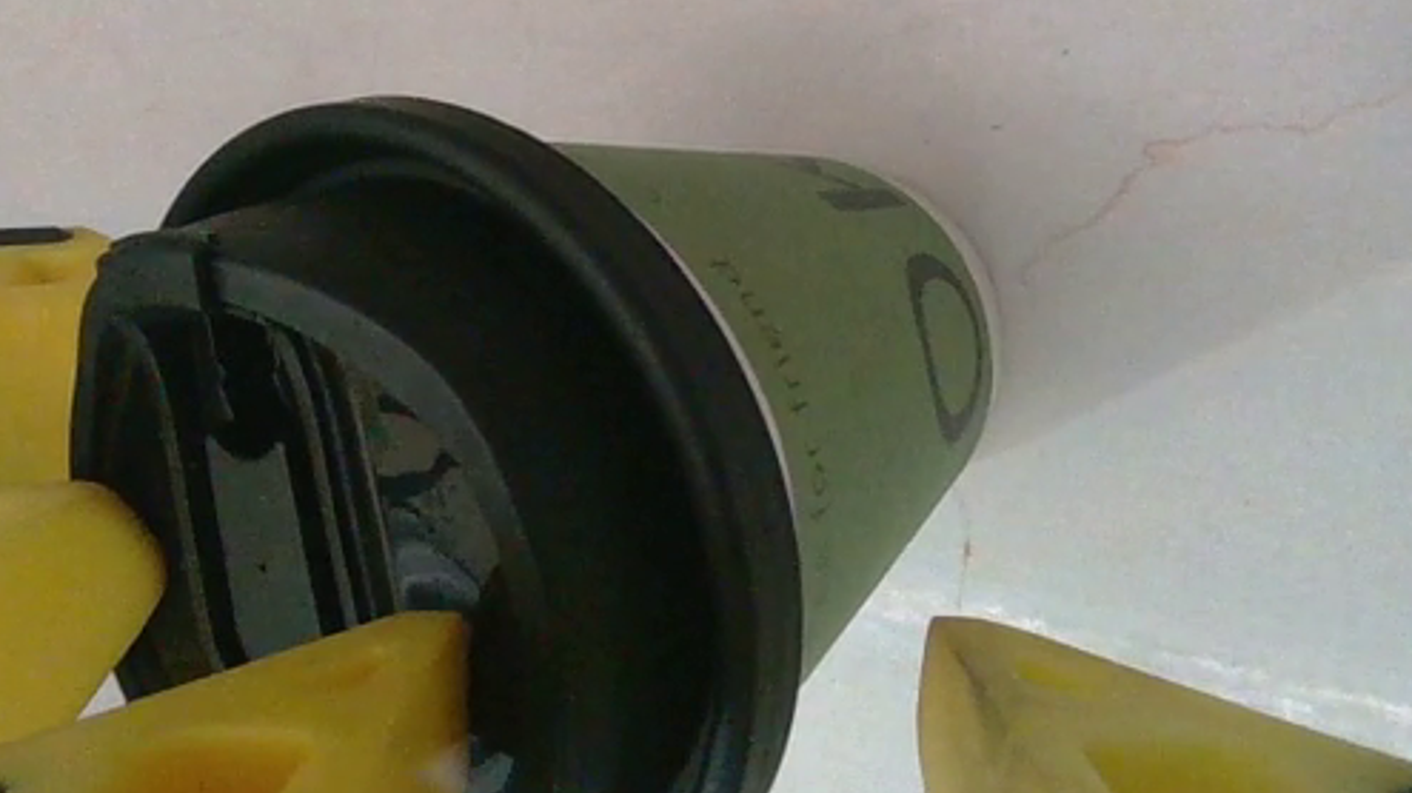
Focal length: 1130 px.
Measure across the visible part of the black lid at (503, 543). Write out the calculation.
True size ≈ 7.4 cm
Endpoints: (116, 248), (781, 754)
Size in the image = √((781 − 116)² + (754 − 248)²) = 836 px
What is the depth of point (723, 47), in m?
0.209
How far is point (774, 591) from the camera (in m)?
0.093
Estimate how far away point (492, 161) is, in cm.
9.7
